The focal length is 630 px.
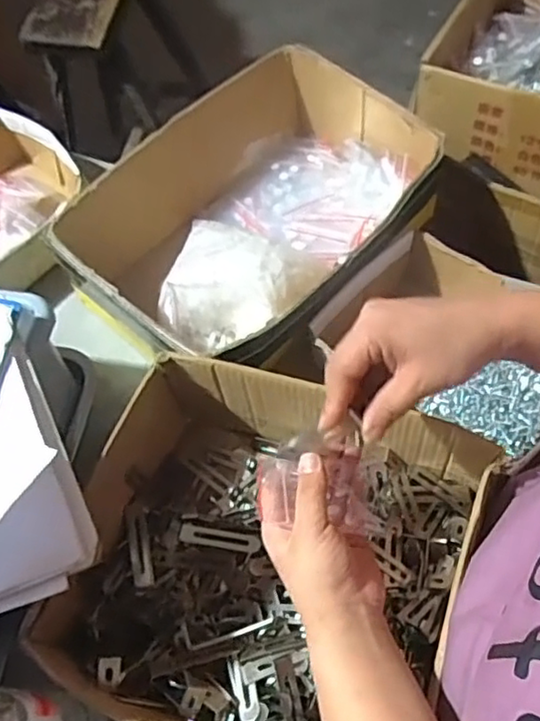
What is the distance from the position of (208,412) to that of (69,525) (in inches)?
8.35

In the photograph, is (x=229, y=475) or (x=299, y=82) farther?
(x=299, y=82)

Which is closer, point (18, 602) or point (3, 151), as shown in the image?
point (18, 602)

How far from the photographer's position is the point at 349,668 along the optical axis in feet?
1.176

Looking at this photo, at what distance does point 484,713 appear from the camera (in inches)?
10.10

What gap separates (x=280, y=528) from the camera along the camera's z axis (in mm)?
422

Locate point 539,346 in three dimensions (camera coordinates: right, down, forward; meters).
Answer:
(0.168, -0.008, 0.379)

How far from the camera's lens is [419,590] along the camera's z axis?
0.471 metres

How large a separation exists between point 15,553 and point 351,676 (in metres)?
0.237

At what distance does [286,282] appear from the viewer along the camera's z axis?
2.115 ft

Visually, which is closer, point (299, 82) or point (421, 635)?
point (421, 635)

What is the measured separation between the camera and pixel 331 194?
75.5 centimetres

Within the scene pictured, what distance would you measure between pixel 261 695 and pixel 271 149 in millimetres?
599

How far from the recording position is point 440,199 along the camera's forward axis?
0.736m

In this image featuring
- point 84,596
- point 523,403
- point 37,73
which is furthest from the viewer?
point 37,73

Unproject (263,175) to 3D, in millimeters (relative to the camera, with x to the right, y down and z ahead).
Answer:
(0, -205, 782)

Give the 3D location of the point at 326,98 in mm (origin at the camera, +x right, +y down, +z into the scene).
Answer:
(68, -274, 735)

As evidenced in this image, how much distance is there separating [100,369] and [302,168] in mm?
327

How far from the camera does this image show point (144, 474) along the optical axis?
1.905ft

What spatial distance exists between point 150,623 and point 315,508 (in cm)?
19.7

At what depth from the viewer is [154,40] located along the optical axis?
173.6 centimetres

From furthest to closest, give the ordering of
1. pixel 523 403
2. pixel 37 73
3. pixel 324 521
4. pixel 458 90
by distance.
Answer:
pixel 37 73, pixel 458 90, pixel 523 403, pixel 324 521

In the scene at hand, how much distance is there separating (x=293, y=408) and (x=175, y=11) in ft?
5.613
